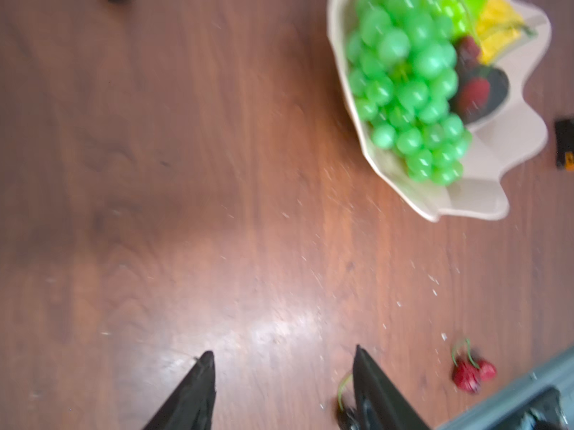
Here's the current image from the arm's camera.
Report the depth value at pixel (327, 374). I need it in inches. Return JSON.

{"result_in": 8.8}

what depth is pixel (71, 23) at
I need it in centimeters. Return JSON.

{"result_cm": 14.9}

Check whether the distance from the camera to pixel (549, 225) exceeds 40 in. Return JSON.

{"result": false}

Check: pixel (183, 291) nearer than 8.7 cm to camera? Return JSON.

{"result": false}

